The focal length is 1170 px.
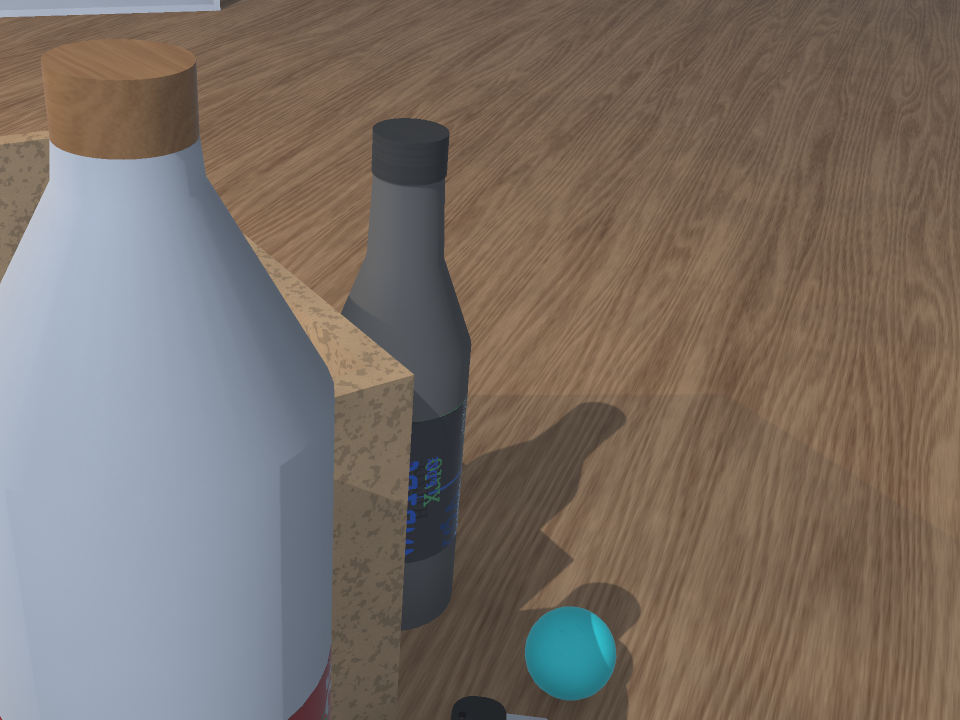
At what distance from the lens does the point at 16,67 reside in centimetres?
125.8

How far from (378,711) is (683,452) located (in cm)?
27.9

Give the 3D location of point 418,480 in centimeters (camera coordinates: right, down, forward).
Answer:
(-2.6, 5.2, 50.6)

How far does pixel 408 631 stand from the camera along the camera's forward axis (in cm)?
54.6

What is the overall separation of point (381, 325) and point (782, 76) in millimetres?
1116

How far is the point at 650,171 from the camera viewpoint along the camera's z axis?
1118 mm

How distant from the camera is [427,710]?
50.4 centimetres

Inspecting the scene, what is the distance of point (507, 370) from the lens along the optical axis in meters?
0.766

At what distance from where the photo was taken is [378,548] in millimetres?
444

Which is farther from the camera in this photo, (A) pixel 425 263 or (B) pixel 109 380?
(A) pixel 425 263

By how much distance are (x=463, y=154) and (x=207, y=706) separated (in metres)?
0.896

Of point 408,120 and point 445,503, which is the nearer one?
point 408,120

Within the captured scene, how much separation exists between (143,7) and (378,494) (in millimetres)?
1238

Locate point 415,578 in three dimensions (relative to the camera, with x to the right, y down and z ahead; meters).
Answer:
(-0.029, 0.099, 0.533)

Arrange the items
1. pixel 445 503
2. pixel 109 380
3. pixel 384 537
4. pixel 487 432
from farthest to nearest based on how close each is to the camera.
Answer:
pixel 487 432, pixel 445 503, pixel 384 537, pixel 109 380

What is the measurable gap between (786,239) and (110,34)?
33.72 inches

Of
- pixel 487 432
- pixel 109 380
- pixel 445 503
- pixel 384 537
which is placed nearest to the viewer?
pixel 109 380

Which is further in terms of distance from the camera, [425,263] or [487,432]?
[487,432]

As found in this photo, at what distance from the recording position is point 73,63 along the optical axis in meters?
0.231

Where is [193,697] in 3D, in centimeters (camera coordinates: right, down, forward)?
(-6.5, 7.7, 26.7)

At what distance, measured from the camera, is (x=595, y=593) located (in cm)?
57.9

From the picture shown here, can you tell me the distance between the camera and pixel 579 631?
498 millimetres

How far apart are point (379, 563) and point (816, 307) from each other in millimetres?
536
